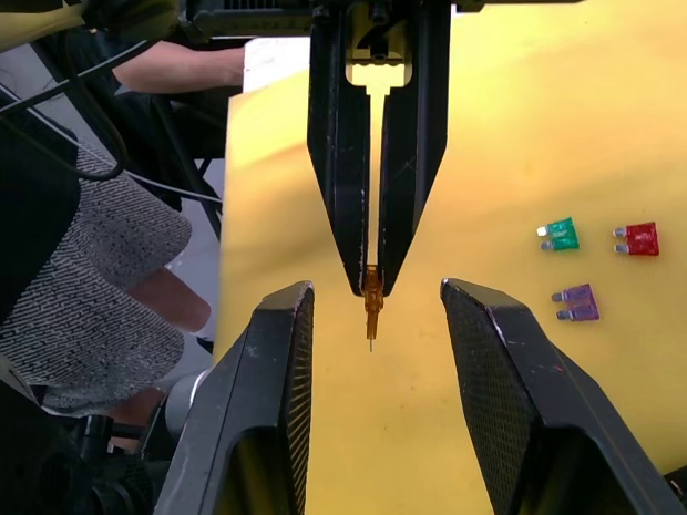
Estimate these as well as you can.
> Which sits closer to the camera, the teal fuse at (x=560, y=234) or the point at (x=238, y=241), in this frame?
The teal fuse at (x=560, y=234) is nearer the lens.
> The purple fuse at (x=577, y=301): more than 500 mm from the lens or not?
no
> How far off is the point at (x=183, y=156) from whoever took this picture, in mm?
The depth is 866 mm.
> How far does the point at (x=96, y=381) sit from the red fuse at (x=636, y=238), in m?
Somewhere around 0.624 m.
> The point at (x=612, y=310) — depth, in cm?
The point at (x=612, y=310) sits about 21.8 cm away.
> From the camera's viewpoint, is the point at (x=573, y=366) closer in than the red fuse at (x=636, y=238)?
yes
